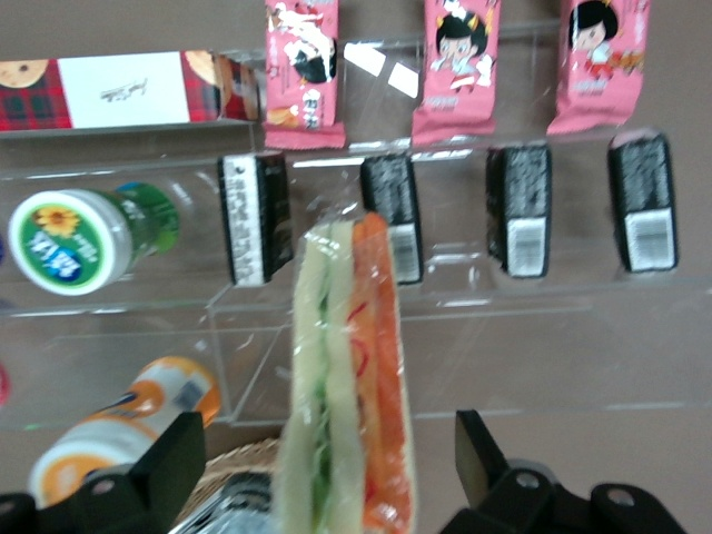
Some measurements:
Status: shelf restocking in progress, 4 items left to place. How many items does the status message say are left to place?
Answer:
The status message says 4 items are left to place.
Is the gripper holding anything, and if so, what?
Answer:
A long sandwich in clear wrapping is between the gripper's black fingers, though it isn't clear that they are touching it.
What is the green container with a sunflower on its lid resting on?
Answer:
It is resting on a clear plastic shelf.
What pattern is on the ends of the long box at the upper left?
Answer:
red and black plaid
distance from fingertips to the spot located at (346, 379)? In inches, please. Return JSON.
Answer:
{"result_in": 1}
